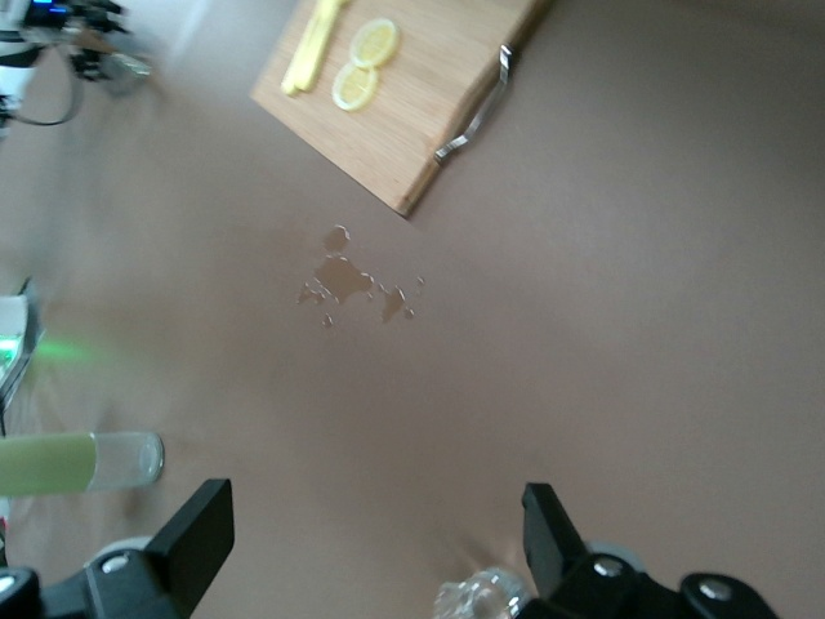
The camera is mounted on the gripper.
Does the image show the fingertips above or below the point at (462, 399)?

below

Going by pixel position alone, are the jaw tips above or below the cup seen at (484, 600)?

above

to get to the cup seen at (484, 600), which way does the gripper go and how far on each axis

64 mm to the right / 183 mm down / 192 mm forward

